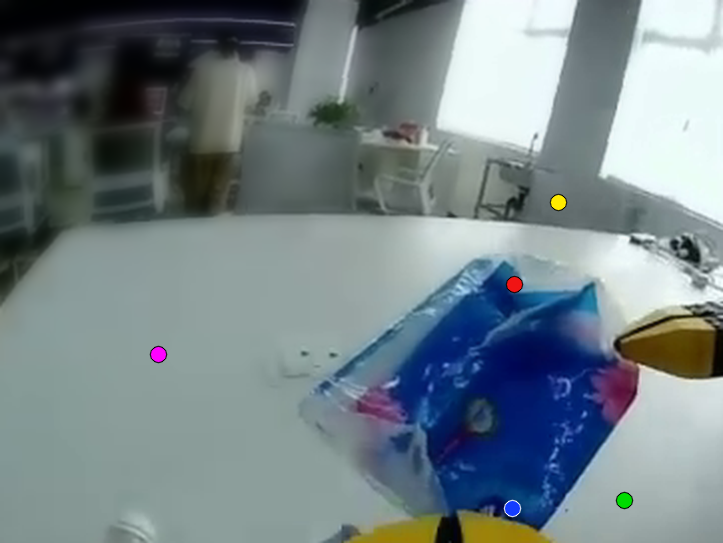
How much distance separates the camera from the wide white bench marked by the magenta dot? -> approximately 17.4 inches
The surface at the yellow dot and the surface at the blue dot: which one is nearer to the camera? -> the surface at the blue dot
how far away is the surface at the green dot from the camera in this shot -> approximately 11.2 inches
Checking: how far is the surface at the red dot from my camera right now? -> approximately 7.8 inches
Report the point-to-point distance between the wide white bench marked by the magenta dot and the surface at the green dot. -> approximately 20.1 inches
